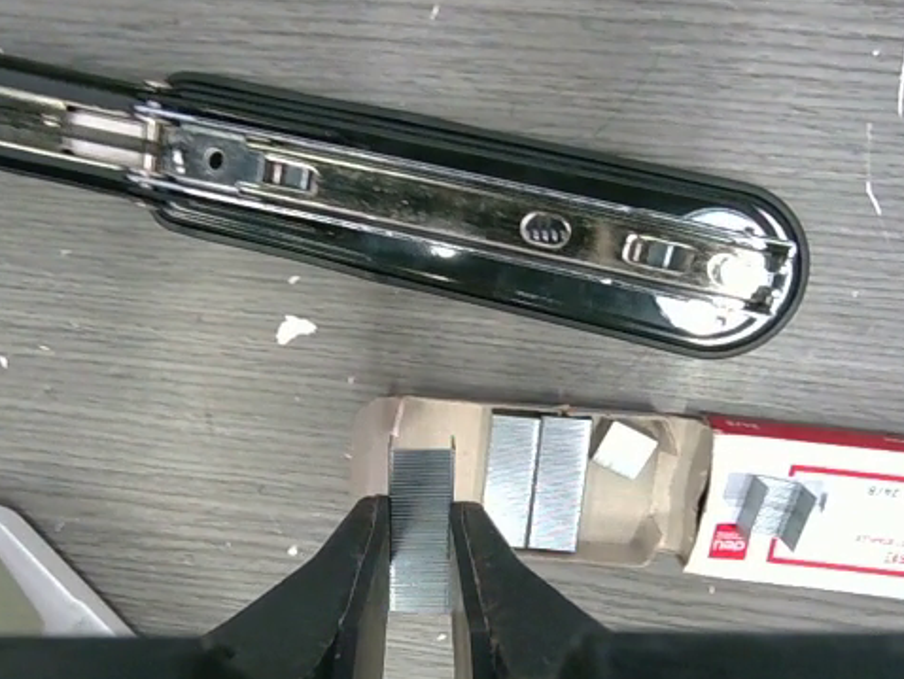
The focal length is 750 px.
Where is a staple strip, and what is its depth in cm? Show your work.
Pixel: (422, 488)
Edge pixels: (421, 449), (421, 613)
Size in the image = 613 - 449 = 164 px
True size: about 3.3 cm
Depth = focal length * true size / size in the image = 750 * 3.3 / 164 = 15.1 cm
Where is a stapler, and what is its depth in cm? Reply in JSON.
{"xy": [460, 203], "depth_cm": 15.3}
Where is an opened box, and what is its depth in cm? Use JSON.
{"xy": [848, 505], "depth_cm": 18.2}
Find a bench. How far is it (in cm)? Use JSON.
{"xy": [63, 345], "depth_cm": 20.0}
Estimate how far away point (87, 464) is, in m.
0.21
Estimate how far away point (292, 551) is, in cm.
21.1
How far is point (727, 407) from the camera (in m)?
0.19
